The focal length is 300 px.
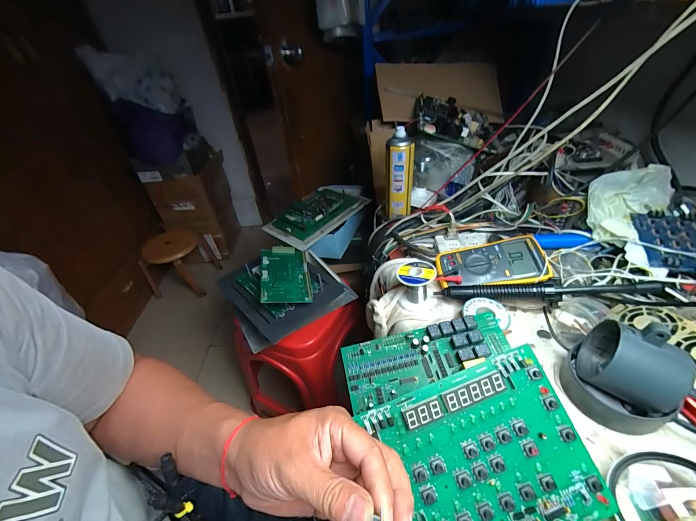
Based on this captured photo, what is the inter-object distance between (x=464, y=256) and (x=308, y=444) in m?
0.42

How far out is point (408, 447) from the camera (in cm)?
29.6

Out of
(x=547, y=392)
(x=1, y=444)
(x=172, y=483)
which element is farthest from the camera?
(x=547, y=392)

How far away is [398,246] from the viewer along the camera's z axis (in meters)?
0.67

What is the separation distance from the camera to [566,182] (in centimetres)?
61.6

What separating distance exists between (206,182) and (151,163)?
0.775 feet

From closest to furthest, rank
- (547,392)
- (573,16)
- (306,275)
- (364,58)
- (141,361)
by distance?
(547,392) < (141,361) < (573,16) < (306,275) < (364,58)

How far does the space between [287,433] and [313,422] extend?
0.02m

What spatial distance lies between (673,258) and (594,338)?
20.5 centimetres

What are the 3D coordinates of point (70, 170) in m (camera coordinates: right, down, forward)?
(-1.092, -0.354, 1.186)

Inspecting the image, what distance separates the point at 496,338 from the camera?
42.2 centimetres

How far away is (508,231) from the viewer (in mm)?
632

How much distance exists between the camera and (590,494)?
279mm

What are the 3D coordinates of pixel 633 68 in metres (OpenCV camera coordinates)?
(0.385, -0.259, 0.407)

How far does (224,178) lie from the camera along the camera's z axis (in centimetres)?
173.8

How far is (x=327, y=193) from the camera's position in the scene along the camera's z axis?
1029mm

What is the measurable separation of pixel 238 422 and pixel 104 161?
4.899ft

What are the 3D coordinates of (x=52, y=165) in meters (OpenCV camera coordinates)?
(-1.117, -0.360, 1.140)

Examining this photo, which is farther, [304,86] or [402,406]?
[304,86]

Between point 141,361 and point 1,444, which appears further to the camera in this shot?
point 141,361

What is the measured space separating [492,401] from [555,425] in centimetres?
6.1

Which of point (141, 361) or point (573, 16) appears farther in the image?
point (573, 16)

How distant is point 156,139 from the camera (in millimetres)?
1285
